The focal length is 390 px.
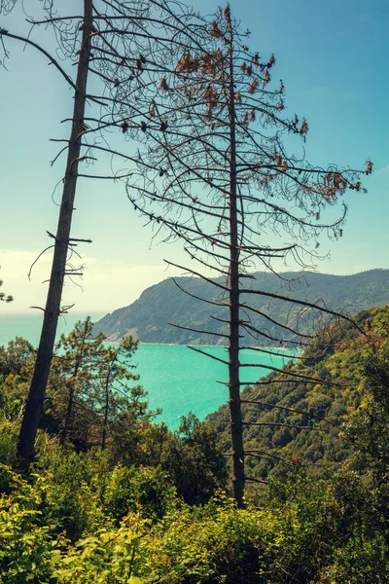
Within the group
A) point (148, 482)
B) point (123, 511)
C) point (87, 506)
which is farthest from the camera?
point (148, 482)

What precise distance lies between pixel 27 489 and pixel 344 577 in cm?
323

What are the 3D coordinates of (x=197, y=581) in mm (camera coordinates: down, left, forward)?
(2849, -34, 3803)

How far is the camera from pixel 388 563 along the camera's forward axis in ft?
12.5

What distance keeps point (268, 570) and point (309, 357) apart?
8.39 ft

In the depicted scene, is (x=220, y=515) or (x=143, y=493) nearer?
(x=220, y=515)

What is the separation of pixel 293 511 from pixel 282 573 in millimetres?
808

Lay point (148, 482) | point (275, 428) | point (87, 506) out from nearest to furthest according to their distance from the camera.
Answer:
point (87, 506)
point (148, 482)
point (275, 428)

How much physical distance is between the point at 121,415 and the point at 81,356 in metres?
3.67

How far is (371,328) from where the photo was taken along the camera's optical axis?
7.73 m

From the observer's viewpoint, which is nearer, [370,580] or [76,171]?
[370,580]

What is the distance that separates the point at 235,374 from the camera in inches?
236

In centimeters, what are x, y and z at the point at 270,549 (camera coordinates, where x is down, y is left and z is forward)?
(289, -86, 434)

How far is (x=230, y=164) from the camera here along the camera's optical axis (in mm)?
6289

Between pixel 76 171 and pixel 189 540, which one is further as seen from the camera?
pixel 76 171

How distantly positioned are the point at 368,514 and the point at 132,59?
25.3 feet

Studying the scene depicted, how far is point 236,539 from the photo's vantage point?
446 centimetres

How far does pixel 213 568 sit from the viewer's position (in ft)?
13.9

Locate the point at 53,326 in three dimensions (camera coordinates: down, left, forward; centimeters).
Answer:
(46, 188, 516)

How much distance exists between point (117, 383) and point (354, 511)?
48.9 feet

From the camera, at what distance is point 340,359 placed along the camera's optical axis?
52.7 metres

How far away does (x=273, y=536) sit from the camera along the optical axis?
4598mm

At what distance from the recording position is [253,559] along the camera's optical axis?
450 centimetres
